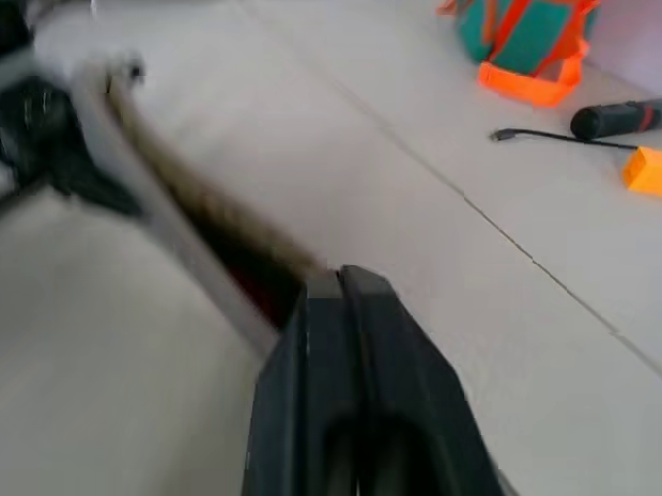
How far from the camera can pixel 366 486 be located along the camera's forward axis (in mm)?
63

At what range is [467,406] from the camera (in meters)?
0.063

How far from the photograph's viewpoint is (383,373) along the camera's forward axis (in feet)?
0.204

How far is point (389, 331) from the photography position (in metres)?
0.069

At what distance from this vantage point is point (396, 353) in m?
0.065
